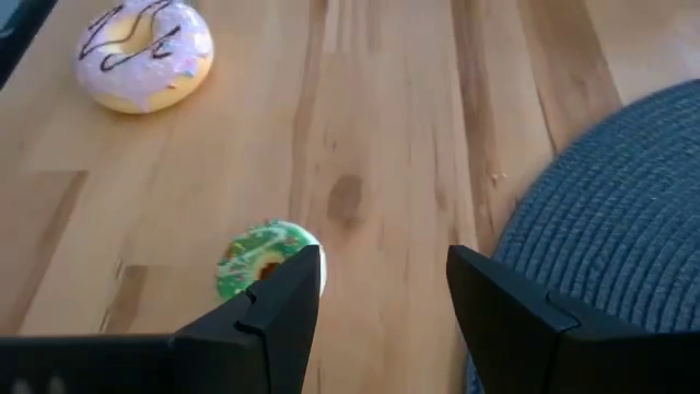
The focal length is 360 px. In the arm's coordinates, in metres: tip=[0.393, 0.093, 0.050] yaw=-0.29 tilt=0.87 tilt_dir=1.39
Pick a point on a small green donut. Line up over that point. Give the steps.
Small green donut: at (270, 242)
Going straight down, the gripper lands at: (397, 304)
Offset right in the picture ≈ -0.055 m
Offset up in the picture ≈ 0.024 m
Picture right, in the arm's axes = (cos(yaw), sin(yaw)) = (cos(-0.29), sin(-0.29)) = (0.958, -0.286)
Picture up, in the arm's axes = (-sin(yaw), cos(yaw)) = (0.286, 0.958)
Move = offset right * picture right + offset up * picture up = -0.055 * (0.958, -0.286) + 0.024 * (0.286, 0.958) = (-0.046, 0.039) m
New position = tip + move = (0.393, 0.093) + (-0.046, 0.039) = (0.347, 0.132) m
Length of the move = sqrt((-0.046)^2 + 0.039^2) = 0.060 m
Lined up already (within 0.02 m)? 0.060 >= 0.02, so no
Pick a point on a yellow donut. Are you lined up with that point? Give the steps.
Yellow donut: at (144, 54)
Going straight down, the gripper lands at: (397, 304)
Offset right in the picture ≈ -0.141 m
Offset up in the picture ≈ 0.139 m
Picture right, in the arm's axes = (cos(yaw), sin(yaw)) = (cos(-0.29), sin(-0.29)) = (0.958, -0.286)
Picture up, in the arm's axes = (-sin(yaw), cos(yaw)) = (0.286, 0.958)
Move = offset right * picture right + offset up * picture up = -0.141 * (0.958, -0.286) + 0.139 * (0.286, 0.958) = (-0.095, 0.173) m
New position = tip + move = (0.393, 0.093) + (-0.095, 0.173) = (0.298, 0.266) m
Length of the move = sqrt((-0.095)^2 + 0.173^2) = 0.197 m
Lined up (within 0.02 m)? 0.197 >= 0.02, so no
